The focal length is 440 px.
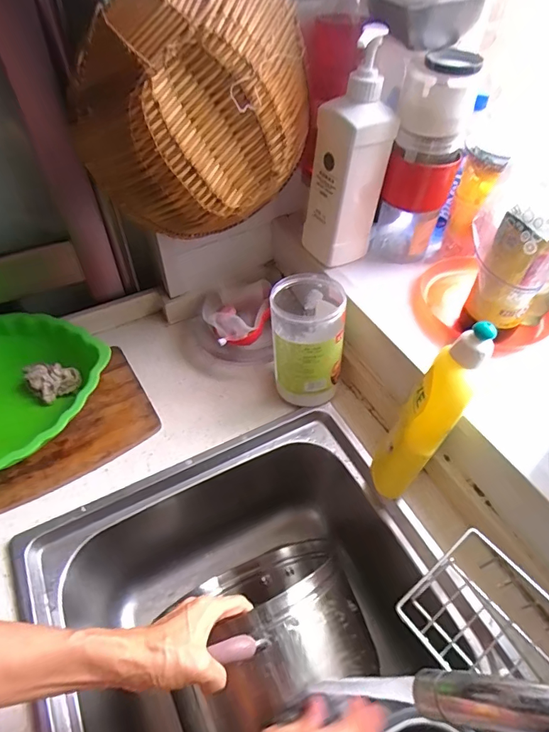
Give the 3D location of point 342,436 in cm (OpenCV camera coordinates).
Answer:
(9.8, 10.3, 63.3)

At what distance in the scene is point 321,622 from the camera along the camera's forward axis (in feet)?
1.508

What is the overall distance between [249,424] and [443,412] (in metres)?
0.286

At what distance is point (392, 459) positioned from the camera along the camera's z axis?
52.8 centimetres

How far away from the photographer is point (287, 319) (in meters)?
0.544

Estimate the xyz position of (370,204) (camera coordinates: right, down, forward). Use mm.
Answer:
(135, -228, 616)

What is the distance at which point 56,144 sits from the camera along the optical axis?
3.169 ft

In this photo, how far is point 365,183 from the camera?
22.86 inches

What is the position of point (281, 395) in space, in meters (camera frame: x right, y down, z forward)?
(0.011, 0.043, 0.646)

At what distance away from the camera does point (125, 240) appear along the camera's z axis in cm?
63.9

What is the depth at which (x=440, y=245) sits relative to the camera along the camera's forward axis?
2.315ft

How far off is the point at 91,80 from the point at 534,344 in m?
0.595

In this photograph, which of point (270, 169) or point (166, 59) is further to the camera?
point (270, 169)

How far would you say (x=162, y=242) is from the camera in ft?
2.208

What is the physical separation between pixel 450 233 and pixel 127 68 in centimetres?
47.9

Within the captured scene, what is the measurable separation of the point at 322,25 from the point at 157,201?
296 millimetres

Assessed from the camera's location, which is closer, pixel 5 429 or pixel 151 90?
pixel 151 90

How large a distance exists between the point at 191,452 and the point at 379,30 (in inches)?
21.64

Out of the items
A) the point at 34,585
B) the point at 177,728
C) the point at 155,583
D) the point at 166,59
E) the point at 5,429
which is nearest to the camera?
the point at 166,59

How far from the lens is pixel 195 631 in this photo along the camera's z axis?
386mm

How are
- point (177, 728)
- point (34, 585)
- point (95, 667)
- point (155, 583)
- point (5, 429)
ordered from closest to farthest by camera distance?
point (95, 667) → point (34, 585) → point (177, 728) → point (5, 429) → point (155, 583)

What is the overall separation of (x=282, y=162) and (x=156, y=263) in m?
0.251

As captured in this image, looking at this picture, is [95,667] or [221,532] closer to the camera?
[95,667]
